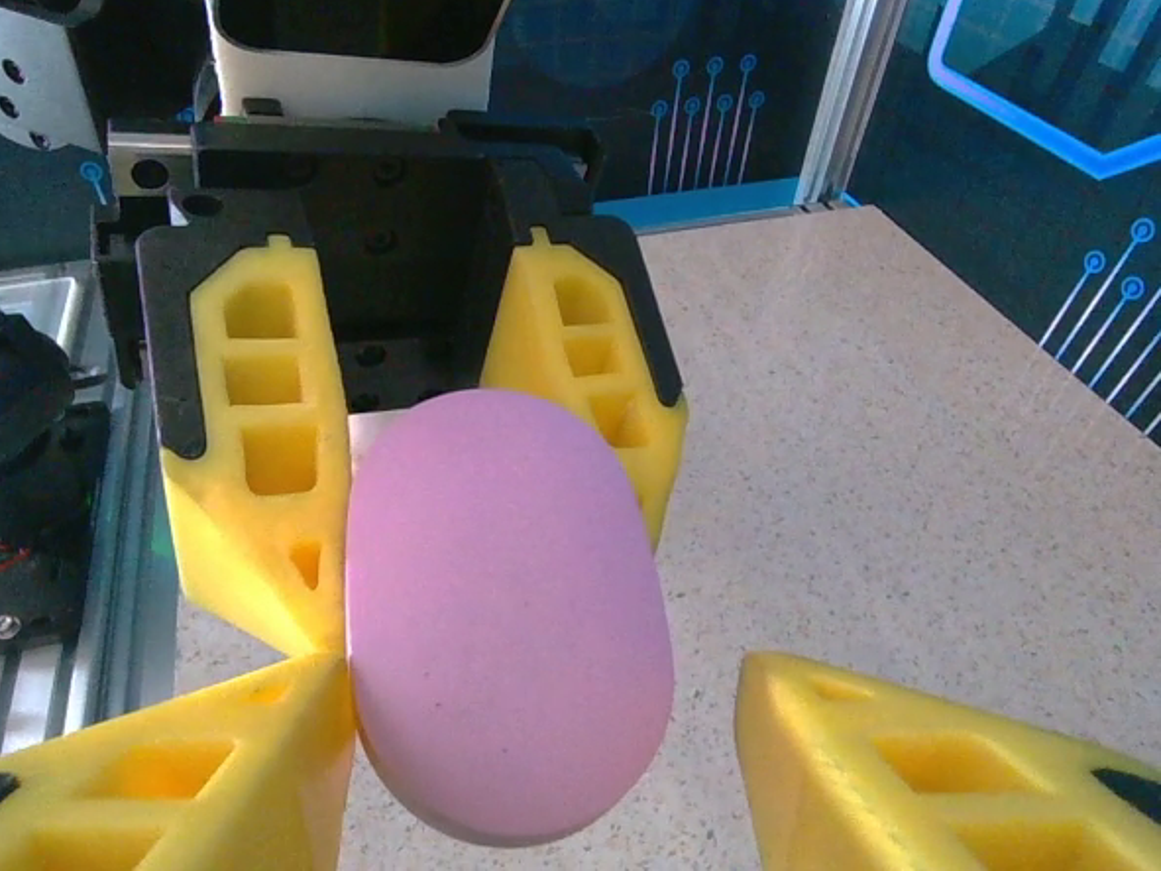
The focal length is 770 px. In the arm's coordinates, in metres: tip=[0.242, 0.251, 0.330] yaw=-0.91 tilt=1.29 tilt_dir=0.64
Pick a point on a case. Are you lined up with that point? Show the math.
Case: pixel (503, 636)
Going straight down, the gripper lands at: (546, 692)
Error right in the image ≈ -0.006 m
Error up in the image ≈ 0.004 m
Image right, in the arm's axes = (cos(yaw), sin(yaw)) = (cos(-0.91), sin(-0.91)) = (0.614, -0.790)
Image up, in the arm's axes = (-sin(yaw), cos(yaw)) = (0.790, 0.614)
Move = error right · image right + error up · image up = -0.006 · (0.614, -0.790) + 0.004 · (0.790, 0.614) = (-0.001, 0.007) m
Target = tip + move = (0.242, 0.251) + (-0.001, 0.007) = (0.241, 0.258) m
Distance to move = √((-0.001)² + 0.007²) = 0.007 m
Lined up (within 0.02 m)? 0.007 < 0.02, so yes
